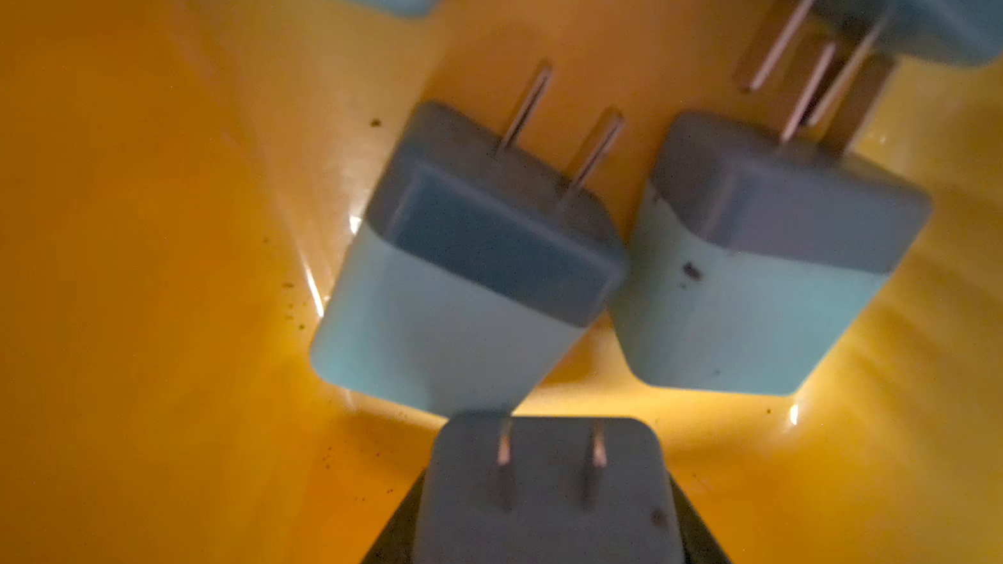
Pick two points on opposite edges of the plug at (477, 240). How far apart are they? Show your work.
Physical size ~ 3.8 cm
Edges: (372, 195), (609, 297)
Size in the image = sqrt((609 - 372)**2 + (297 - 195)**2) = 258 px
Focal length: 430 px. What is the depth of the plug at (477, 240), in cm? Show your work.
Distance from the camera = focal length * physical size / size in the image = 430 * 3.8 / 258 = 6.3 cm
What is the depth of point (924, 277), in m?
0.092
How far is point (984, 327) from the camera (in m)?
0.083
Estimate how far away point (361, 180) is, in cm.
8.4
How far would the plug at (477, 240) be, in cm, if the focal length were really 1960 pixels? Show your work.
Distance from the camera = focal length * physical size / size in the image = 1960 * 3.8 / 258 = 28.9 cm
